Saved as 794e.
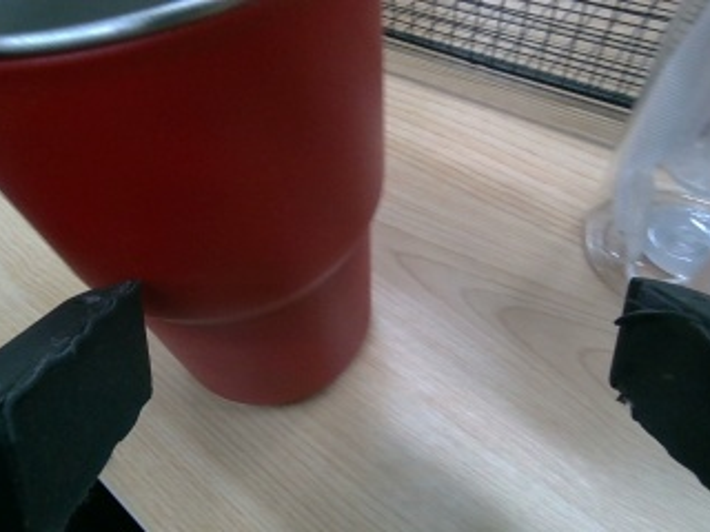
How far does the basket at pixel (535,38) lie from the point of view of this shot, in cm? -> 29 centimetres
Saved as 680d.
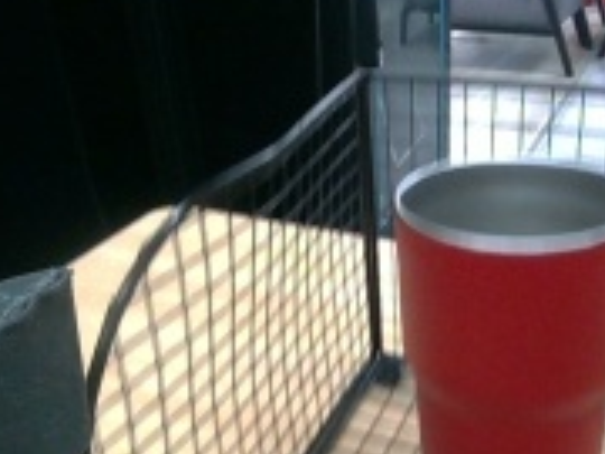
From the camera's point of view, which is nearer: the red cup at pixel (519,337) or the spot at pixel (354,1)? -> the red cup at pixel (519,337)
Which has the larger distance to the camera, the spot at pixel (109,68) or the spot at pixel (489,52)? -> the spot at pixel (489,52)
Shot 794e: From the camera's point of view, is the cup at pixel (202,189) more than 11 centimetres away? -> no
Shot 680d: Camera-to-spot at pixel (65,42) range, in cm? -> 138 centimetres
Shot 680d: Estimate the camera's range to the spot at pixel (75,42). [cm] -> 139 centimetres
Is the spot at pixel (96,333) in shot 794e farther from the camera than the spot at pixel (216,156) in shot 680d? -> no
